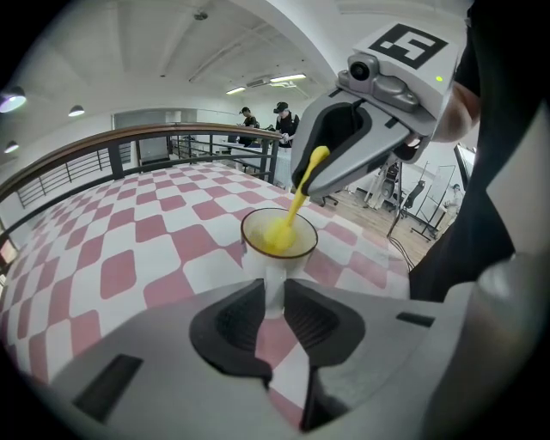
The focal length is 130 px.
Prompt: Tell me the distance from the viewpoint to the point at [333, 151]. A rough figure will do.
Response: That's 9 centimeters.

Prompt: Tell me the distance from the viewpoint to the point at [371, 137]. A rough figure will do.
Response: That's 8 centimeters.

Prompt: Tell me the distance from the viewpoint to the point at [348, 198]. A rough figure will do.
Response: That's 297 centimeters.

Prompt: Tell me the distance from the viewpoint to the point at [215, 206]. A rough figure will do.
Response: That's 31 centimeters.

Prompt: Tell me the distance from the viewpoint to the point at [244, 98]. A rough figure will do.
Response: That's 449 centimeters.

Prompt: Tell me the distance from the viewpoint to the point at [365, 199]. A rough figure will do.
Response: That's 306 centimeters.

